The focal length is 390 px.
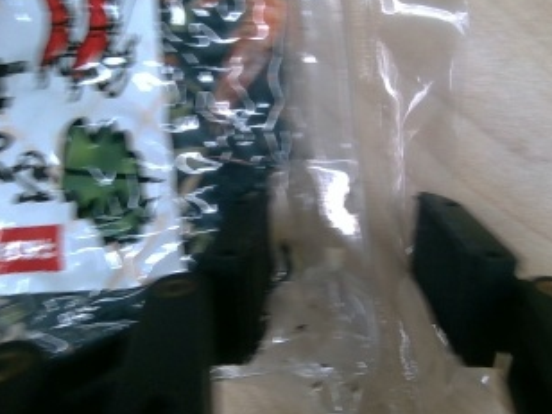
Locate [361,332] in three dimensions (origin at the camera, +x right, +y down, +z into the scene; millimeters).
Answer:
(24, 36, 109)

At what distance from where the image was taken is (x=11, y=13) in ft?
0.371

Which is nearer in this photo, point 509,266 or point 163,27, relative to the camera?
point 509,266

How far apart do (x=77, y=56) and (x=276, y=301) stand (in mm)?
87

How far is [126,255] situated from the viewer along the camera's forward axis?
11.0cm

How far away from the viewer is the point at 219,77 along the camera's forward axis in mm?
107

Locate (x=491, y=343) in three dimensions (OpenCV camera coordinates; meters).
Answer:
(0.042, 0.026, 0.071)

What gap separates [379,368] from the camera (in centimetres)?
10.8

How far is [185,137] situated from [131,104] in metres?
0.016

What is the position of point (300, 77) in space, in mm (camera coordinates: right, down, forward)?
(7, -37, 111)

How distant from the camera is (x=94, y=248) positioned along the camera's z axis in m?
0.111

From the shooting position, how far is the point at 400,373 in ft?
0.349

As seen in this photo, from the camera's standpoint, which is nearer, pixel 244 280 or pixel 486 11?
pixel 244 280

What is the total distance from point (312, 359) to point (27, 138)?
0.332 feet

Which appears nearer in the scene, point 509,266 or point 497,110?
point 509,266

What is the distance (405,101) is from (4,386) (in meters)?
0.103

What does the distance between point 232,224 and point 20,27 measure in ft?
0.278

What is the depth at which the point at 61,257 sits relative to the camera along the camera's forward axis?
0.369 feet

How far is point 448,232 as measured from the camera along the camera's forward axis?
0.247 feet

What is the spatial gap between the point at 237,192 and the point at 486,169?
66mm

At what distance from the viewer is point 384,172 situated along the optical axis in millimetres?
106
